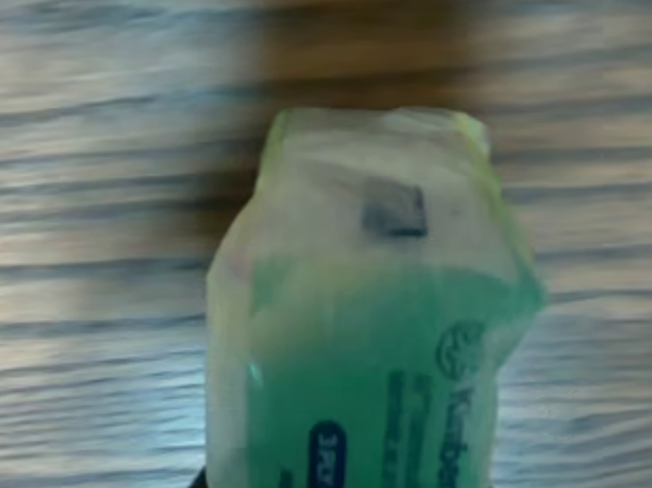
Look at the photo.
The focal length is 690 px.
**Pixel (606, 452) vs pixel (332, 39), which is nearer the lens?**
Pixel (332, 39).

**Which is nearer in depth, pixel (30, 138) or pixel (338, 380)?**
Pixel (338, 380).

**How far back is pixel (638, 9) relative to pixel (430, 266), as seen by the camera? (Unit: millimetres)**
Roughly 25 mm.

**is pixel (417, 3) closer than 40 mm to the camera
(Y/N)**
N.

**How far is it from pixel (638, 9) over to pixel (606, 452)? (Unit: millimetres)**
Roughly 71 mm.

